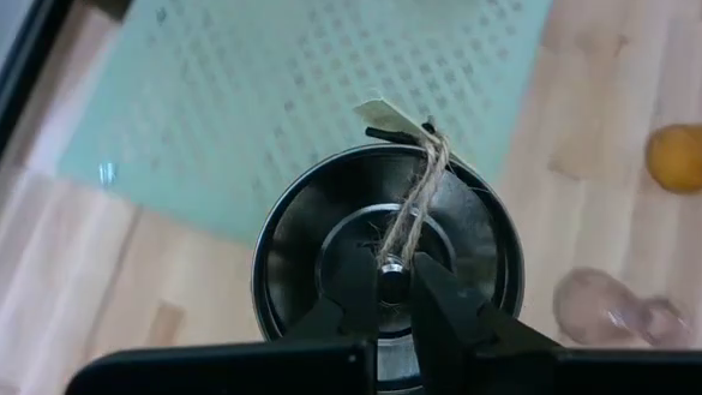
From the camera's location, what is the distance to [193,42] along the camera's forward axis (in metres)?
0.40

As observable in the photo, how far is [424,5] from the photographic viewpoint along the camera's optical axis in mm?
397

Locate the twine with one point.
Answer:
(415, 202)

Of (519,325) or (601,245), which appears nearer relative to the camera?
(519,325)

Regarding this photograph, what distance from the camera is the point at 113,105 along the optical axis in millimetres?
389

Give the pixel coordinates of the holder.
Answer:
(303, 239)

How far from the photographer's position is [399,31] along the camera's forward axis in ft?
1.30

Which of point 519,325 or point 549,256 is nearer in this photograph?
point 519,325

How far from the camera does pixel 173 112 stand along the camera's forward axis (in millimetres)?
387

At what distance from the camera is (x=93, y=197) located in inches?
15.00

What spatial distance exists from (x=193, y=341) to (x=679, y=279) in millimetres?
475

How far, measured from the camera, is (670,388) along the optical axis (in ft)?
0.12

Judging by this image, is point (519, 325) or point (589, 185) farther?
point (589, 185)

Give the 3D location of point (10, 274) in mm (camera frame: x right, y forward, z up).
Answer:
(-317, 369, -72)

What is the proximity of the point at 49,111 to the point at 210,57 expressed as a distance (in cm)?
16.7

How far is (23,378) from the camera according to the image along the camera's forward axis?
1.160 feet

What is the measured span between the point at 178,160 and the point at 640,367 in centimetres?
40.0

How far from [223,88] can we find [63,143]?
0.17m

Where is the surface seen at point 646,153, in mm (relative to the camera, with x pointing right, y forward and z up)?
(295, 374, 44)
